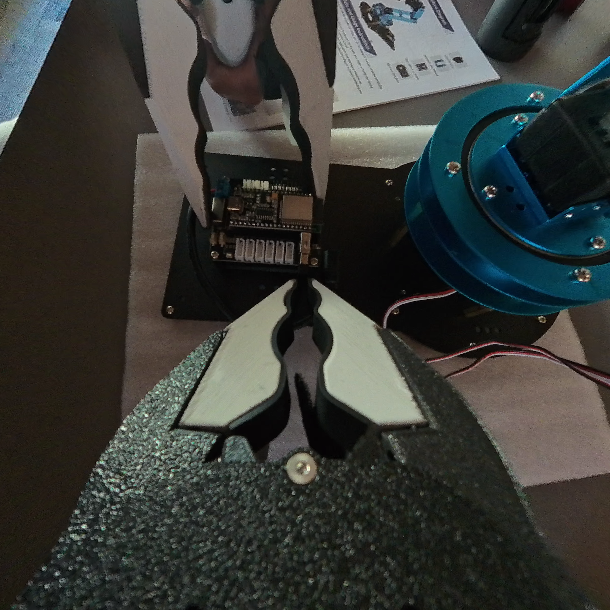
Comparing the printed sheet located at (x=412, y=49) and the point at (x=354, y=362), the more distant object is the printed sheet located at (x=412, y=49).
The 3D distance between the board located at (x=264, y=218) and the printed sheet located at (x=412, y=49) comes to 26.7cm.
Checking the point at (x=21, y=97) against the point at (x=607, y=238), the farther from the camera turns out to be the point at (x=21, y=97).
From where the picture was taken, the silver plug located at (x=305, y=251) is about 14.8cm away.
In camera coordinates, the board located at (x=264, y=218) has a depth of 15.1cm.
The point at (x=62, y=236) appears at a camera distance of 18.3cm.
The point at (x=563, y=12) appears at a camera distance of 28.4cm.
